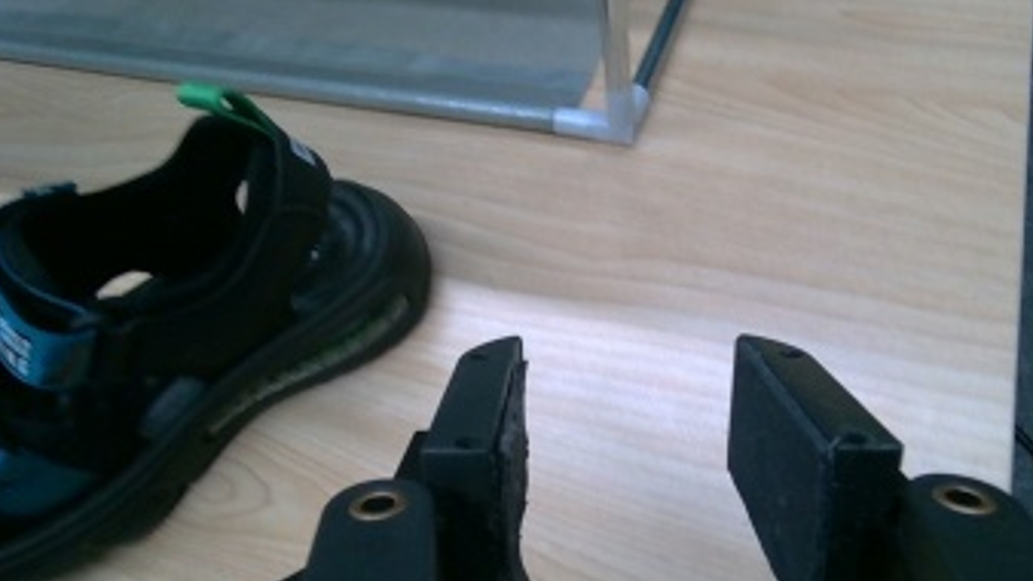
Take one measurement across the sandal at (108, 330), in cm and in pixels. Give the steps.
Physical span ~ 9.5 cm
Edge pixels: (11, 203), (209, 464)
Apparent span = sqrt((209 - 11)**2 + (464 - 203)**2) = 328 px
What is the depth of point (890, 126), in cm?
27.0
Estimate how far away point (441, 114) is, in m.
0.305
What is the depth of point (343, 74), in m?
0.329
